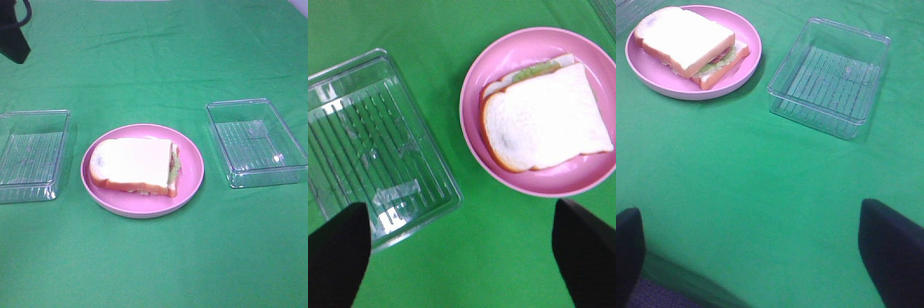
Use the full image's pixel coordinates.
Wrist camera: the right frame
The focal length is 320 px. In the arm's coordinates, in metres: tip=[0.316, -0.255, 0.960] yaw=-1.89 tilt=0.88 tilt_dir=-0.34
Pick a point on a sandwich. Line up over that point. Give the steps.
Sandwich: pixel (686, 42)
Spot straight below the gripper: (733, 288)
Offset right in the picture: about -0.076 m
Offset up in the picture: about 0.342 m
Picture right, in the arm's axes = (cos(yaw), sin(yaw)) = (cos(-1.89), sin(-1.89)) = (-0.314, -0.949)
Picture up, in the arm's axes = (-sin(yaw), cos(yaw)) = (0.949, -0.314)
Move = offset right * picture right + offset up * picture up = -0.076 * (-0.314, -0.949) + 0.342 * (0.949, -0.314) = (0.348, -0.035) m
Target = tip + move = (0.316, -0.255) + (0.348, -0.035) = (0.664, -0.290) m
Distance to move = sqrt(0.348^2 + (-0.035)^2) = 0.350 m
Lined up before the move (within 0.02 m)? 0.350 >= 0.02, so no
